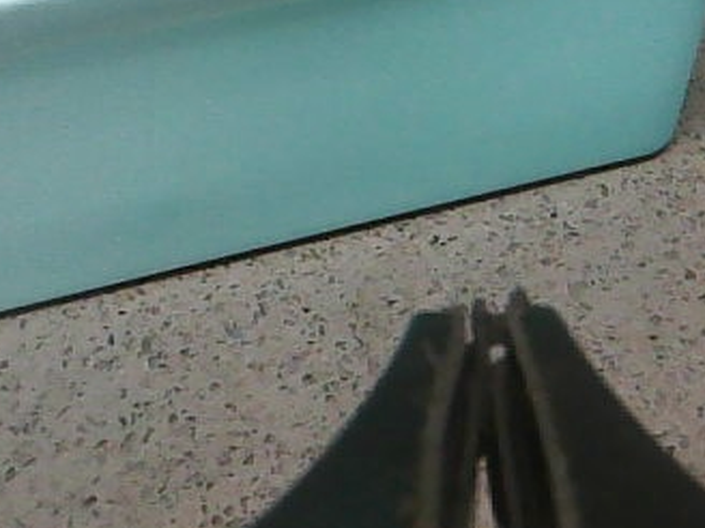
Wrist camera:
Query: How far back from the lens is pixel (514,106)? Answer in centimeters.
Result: 26.1 centimeters
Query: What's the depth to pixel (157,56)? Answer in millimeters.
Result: 225 millimeters
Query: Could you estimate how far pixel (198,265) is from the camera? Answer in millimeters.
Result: 294 millimeters
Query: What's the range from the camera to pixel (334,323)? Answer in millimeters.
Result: 277 millimeters
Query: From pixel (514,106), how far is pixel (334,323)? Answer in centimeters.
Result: 7.2 centimeters
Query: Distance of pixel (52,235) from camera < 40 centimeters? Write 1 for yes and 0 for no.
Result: 1
